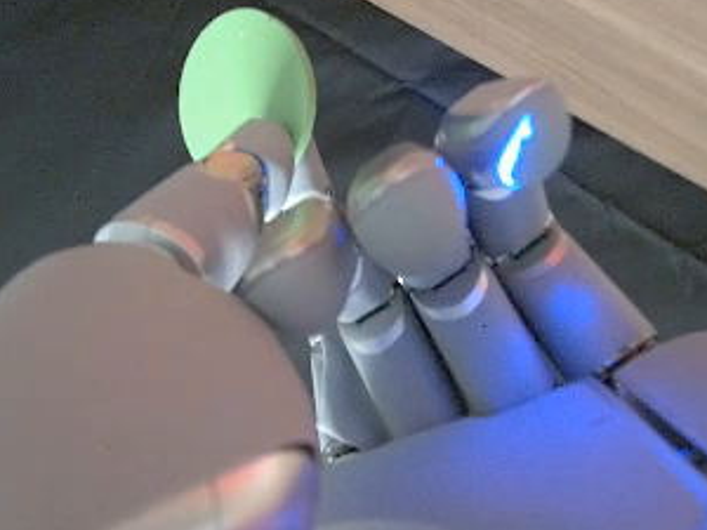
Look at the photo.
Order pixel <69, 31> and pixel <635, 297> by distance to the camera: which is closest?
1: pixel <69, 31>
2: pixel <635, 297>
2
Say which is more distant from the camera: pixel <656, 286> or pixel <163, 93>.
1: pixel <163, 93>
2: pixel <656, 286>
1
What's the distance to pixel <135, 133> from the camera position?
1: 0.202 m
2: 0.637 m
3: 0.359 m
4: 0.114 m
2
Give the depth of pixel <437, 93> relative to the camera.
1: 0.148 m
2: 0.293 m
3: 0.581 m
3
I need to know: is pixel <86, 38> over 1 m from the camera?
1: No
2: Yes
1
